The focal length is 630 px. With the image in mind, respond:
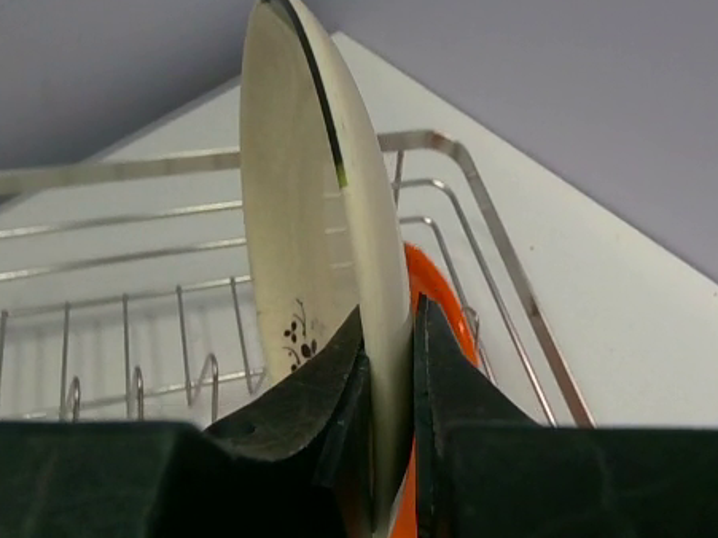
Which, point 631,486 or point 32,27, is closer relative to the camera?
point 631,486

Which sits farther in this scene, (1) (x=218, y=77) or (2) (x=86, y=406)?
(1) (x=218, y=77)

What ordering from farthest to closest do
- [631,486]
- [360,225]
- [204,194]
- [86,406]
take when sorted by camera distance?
[204,194] > [86,406] > [360,225] > [631,486]

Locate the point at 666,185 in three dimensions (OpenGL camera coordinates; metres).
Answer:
(0.216, 0.058, -0.419)

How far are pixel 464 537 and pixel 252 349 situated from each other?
359 mm

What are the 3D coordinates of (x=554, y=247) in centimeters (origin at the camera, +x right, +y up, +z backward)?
(14.2, 1.5, -44.3)

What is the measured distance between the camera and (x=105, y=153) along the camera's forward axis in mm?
475

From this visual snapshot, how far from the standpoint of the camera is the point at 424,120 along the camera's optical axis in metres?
0.51

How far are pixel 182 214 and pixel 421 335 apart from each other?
310 millimetres

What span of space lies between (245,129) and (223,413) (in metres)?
0.19

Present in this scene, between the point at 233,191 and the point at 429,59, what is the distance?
0.649 ft

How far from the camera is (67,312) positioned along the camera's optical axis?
385mm

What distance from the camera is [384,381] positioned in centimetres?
10.2

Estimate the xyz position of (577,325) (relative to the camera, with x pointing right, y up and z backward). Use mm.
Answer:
(145, -38, -407)

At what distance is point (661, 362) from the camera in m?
0.40

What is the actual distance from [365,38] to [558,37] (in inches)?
7.62

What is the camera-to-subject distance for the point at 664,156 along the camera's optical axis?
40.7 centimetres

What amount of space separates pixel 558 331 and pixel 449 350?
0.32 metres

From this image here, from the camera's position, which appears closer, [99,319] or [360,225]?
[360,225]

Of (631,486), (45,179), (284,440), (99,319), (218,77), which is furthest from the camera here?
(218,77)

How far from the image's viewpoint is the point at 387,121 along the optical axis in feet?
1.64

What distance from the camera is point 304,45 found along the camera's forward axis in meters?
0.13

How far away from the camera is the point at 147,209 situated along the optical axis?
43.5 cm
